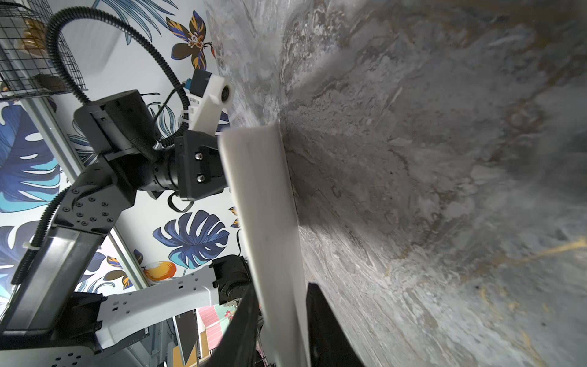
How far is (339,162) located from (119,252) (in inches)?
29.02

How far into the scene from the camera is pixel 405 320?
6.57 inches

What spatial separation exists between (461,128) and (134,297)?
0.521 metres

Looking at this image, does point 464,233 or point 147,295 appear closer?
point 464,233

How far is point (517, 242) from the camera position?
9.1cm

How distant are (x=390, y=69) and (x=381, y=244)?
119 mm

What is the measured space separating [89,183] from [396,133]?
0.329 metres

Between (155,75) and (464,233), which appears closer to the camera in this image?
(464,233)

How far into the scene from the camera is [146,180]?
279 mm

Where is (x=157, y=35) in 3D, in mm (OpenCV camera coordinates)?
(-323, -340, 512)

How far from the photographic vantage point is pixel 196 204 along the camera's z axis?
70.0 centimetres

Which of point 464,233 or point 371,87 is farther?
point 371,87

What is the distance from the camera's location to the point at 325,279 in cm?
28.1

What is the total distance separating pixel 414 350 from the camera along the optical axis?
0.550ft

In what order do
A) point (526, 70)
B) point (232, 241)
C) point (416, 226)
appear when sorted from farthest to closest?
point (232, 241) → point (416, 226) → point (526, 70)

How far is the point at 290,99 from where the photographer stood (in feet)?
0.760

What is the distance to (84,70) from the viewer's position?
46.6 centimetres

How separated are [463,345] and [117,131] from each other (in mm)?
359

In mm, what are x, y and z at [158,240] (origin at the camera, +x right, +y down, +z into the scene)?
(-432, 186, 690)

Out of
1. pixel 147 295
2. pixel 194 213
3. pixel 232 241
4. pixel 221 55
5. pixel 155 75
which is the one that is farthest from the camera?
pixel 232 241

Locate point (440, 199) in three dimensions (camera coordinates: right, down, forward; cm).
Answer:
(8.6, 0.9, 11.6)

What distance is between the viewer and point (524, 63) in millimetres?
75

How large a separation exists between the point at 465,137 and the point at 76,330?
52.5 centimetres
